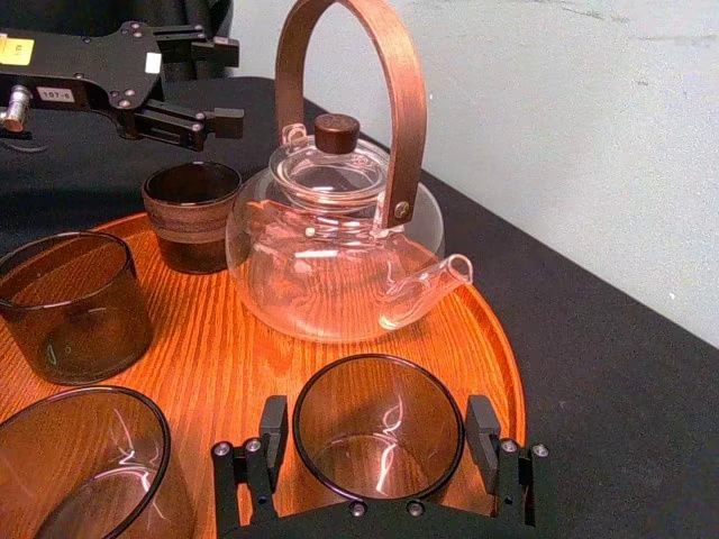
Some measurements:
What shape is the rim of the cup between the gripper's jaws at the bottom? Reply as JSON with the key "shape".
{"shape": "round"}
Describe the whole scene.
A clear glass teapot with a wooden handle sits on an orange-brown wooden tray with several dark see-through cups around it. One gripper's jaws are on either side of a cup at the bottom, and another black robot gripper reaches in from the upper left. The tray rests on a black surface beside a pale wall.
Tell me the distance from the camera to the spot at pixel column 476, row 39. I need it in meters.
0.40 m
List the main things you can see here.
Glass teapot, dark glass cups, round wooden tray, robot grippers, black cloth, pale wall
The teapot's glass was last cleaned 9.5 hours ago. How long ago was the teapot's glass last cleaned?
9.5 hours ago
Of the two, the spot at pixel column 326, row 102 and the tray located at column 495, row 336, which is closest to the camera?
The tray located at column 495, row 336
